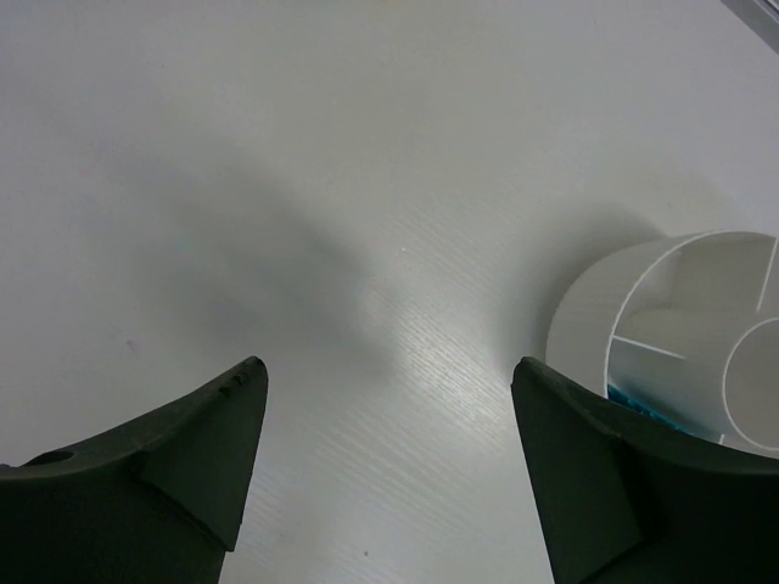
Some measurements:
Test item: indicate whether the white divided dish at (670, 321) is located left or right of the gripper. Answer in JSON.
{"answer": "right"}
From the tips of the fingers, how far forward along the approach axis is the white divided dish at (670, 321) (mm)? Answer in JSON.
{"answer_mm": 84}
